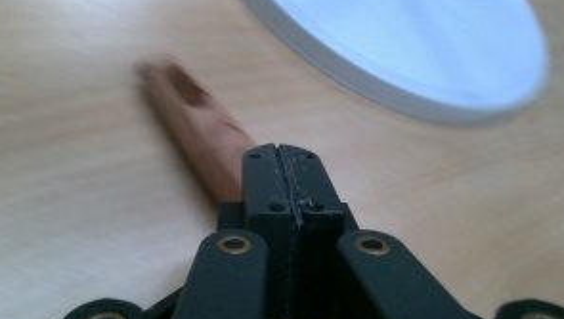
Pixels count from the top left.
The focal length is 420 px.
Let me know the depth of the spot at (111, 270).
112 millimeters

Is the camera more than 200 millimeters away from the spot at (308, 243)?
no

Which one's nearer, the spot at (507, 115) or the spot at (415, 102)?
the spot at (415, 102)

Which has more distance from the camera: the spot at (64, 233) or the spot at (381, 256)?
the spot at (64, 233)

what depth is the spot at (484, 214) at
190 millimeters

what's the real distance the spot at (64, 233) to the spot at (415, 102)
157 millimeters

